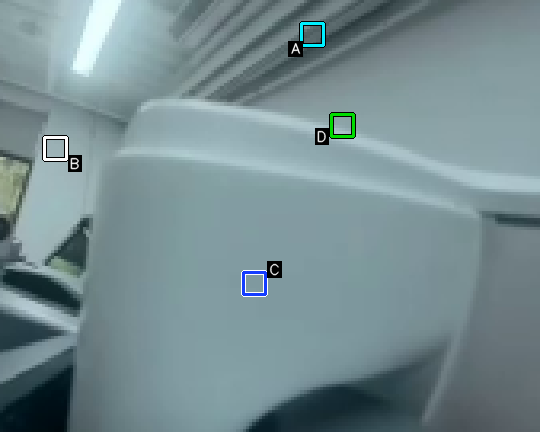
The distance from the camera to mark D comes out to 1.73 m.
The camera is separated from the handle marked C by 0.05 m.
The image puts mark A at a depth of 1.78 m.
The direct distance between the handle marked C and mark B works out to 3.60 m.
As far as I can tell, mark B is 2.60 m from the camera.
